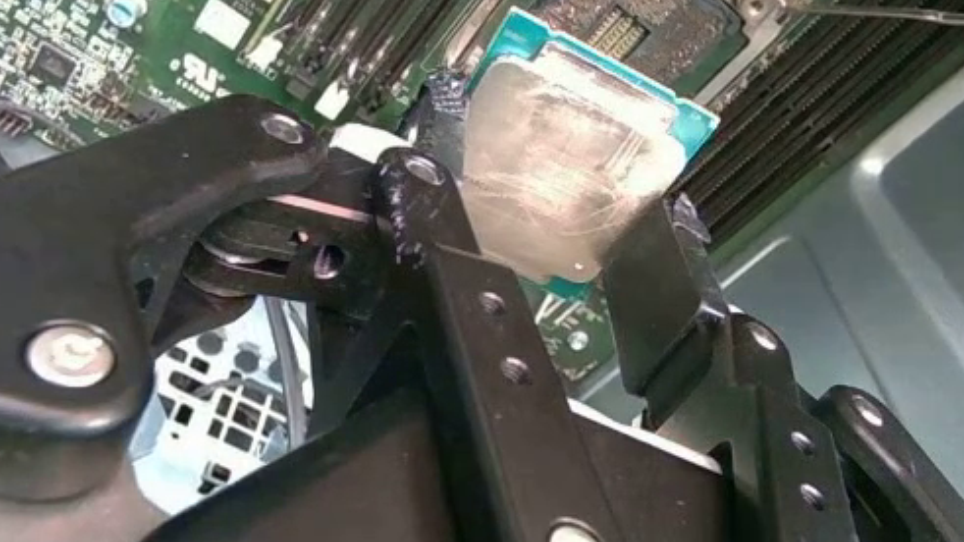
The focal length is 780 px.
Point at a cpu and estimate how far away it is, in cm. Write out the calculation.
Position in the image: (576, 142)
Endpoints: (466, 111), (641, 206)
Size in pixels = sqrt((641 - 466)**2 + (206 - 111)**2) = 199 px
Real size ~ 3.8 cm
Distance from the camera = focal length * real size / size in pixels = 780 * 3.8 / 199 = 14.9 cm
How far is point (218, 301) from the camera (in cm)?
9.9
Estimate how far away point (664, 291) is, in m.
0.13
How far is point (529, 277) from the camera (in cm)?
16.1
